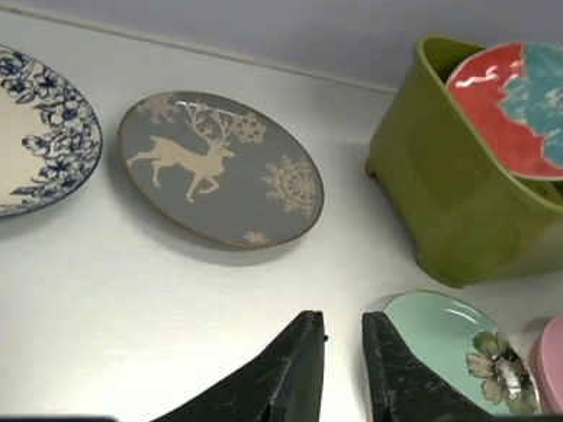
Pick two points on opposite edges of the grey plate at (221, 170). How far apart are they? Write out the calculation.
Real span ≈ 20.9 cm
Edges: (124, 117), (316, 220)
Apparent span = √((316 - 124)² + (220 - 117)²) = 218 px
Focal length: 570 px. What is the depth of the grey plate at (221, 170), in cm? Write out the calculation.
Depth = focal length · real span / apparent span = 570 · 20.9 / 218 = 54.6 cm
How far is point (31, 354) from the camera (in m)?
0.388
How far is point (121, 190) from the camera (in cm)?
51.1
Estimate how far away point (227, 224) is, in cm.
53.2
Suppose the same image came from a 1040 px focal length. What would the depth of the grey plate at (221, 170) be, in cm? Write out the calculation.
Depth = focal length · real span / apparent span = 1040 · 20.9 / 218 = 99.7 cm
